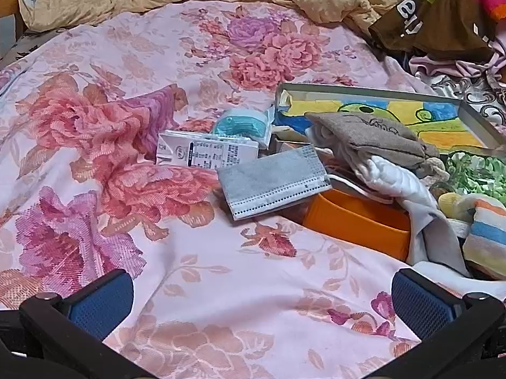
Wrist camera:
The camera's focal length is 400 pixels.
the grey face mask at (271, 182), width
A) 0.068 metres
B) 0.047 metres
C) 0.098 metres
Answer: B
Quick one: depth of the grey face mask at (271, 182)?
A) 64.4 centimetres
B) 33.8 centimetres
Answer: B
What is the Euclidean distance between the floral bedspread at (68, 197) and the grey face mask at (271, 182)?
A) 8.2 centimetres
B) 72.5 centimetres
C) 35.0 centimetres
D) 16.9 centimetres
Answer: D
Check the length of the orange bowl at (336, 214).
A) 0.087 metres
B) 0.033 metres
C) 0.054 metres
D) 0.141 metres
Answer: A
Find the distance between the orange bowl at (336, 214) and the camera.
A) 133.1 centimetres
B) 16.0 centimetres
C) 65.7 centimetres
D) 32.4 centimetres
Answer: D
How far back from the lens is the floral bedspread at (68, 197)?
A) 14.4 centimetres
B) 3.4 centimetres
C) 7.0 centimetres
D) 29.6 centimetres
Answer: D
